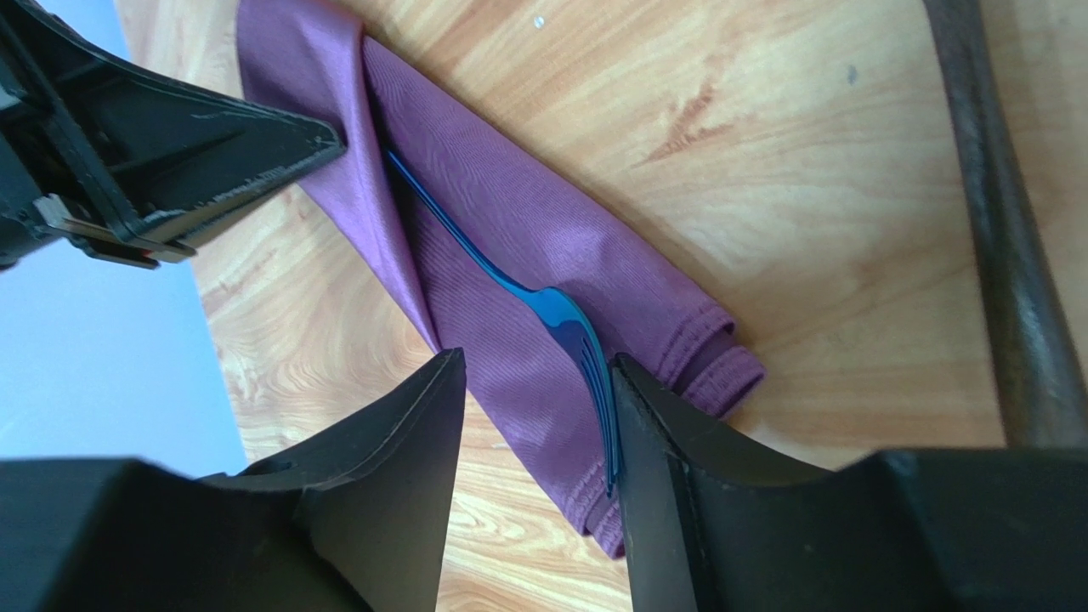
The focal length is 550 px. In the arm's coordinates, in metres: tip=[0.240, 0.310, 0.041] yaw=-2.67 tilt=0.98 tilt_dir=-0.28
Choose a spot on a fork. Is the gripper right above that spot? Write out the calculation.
Fork: pixel (549, 307)
Going straight down, the gripper lands at: (576, 352)
Error right in the picture ≈ -0.011 m
Error up in the picture ≈ 0.011 m
Picture right, in the arm's axes = (cos(yaw), sin(yaw)) = (cos(-2.67), sin(-2.67)) = (-0.891, -0.454)
Picture up, in the arm's axes = (-sin(yaw), cos(yaw)) = (0.454, -0.891)
Move = error right * picture right + error up * picture up = -0.011 * (-0.891, -0.454) + 0.011 * (0.454, -0.891) = (0.015, -0.005) m
Target = tip + move = (0.240, 0.310) + (0.015, -0.005) = (0.255, 0.305) m
Length of the move = sqrt(0.015^2 + (-0.005)^2) = 0.016 m
Lined up (within 0.02 m)? 0.016 < 0.02, so yes
